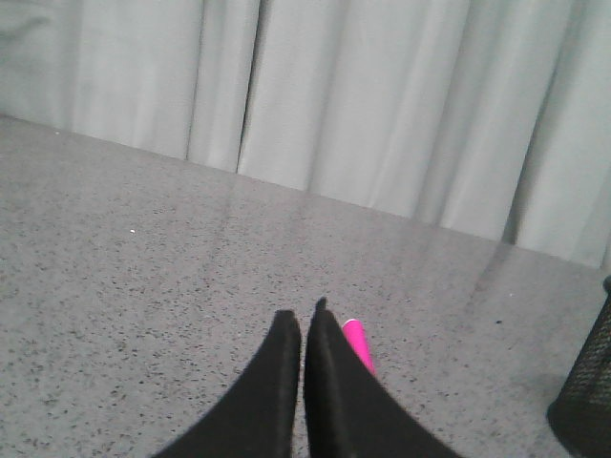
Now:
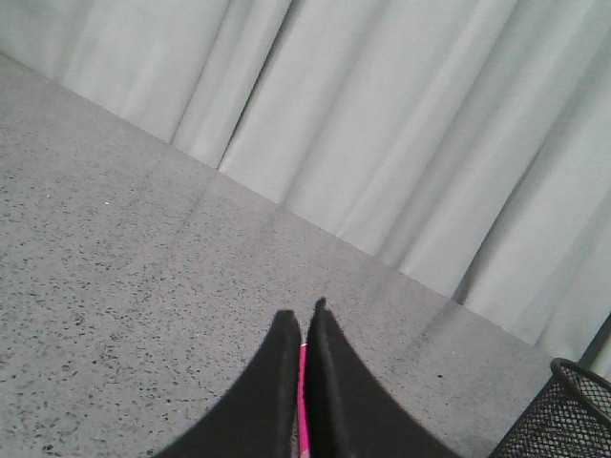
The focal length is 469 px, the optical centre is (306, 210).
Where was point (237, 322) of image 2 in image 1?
hidden
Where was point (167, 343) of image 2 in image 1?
[210, 349]
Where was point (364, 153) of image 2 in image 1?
[374, 118]
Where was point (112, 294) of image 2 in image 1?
[150, 315]
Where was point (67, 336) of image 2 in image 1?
[111, 364]
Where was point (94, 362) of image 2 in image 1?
[140, 382]
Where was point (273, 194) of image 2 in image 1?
[296, 182]
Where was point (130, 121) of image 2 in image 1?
[143, 148]
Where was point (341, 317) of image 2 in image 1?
[384, 287]
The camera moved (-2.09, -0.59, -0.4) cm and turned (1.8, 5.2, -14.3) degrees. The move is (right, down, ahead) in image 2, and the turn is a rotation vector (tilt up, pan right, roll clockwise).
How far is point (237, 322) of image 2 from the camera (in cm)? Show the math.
Same point in image 1: hidden, so can't triangulate
Depth by eye: about 33.5 cm
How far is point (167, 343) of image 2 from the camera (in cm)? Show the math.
Same point in image 1: (210, 349)
Lens distortion: small
Corrected for the turn = (210, 349) rotated by (-1.8, -5.2, 14.3) degrees = (129, 334)
Parallax in x = 129 - 167 = -38 px
Pixels from centre = 129 - 306 = -177 px
Depth = (focal length * move right - pixels from centre * move ahead) / parallax = (469 * (-2.09) - (-177) * (-0.4)) / (-38) = (-980.21 - 70.8) / (-38) = -1051.01 / (-38) = 27.7 cm
